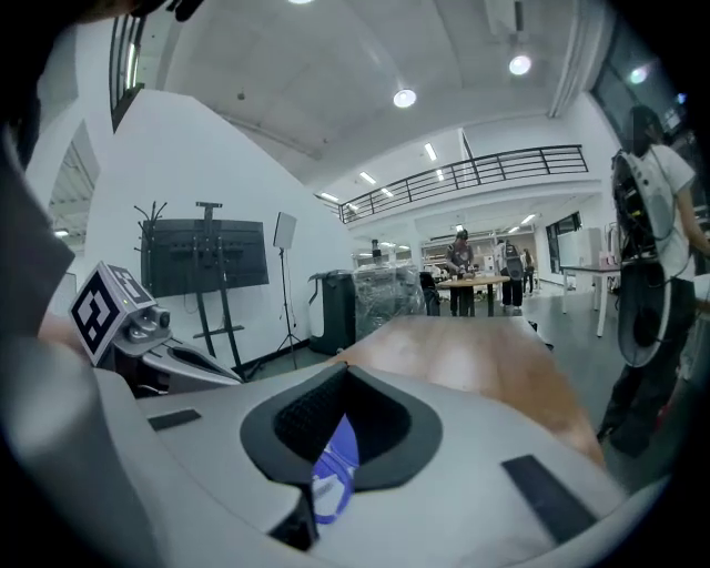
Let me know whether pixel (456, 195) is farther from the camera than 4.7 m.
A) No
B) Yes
A) No

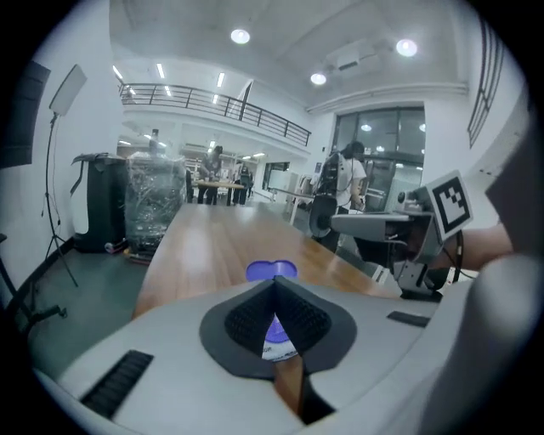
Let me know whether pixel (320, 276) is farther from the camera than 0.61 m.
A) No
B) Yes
A) No

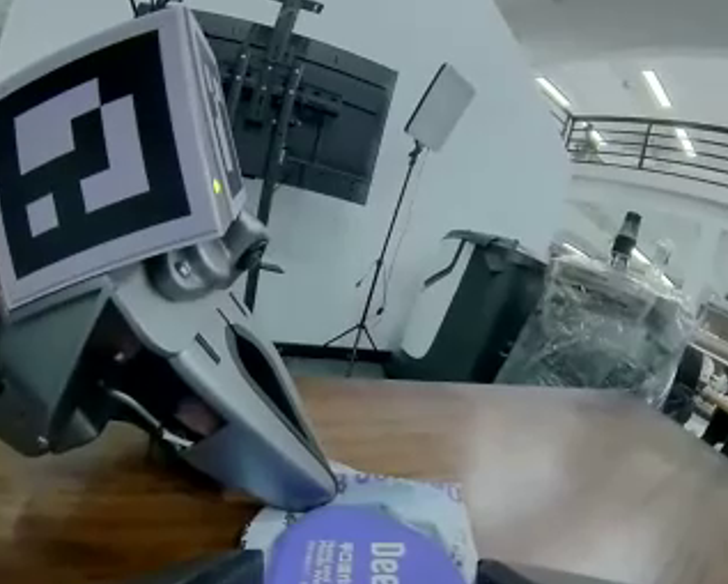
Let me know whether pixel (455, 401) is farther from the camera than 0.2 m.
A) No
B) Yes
B) Yes

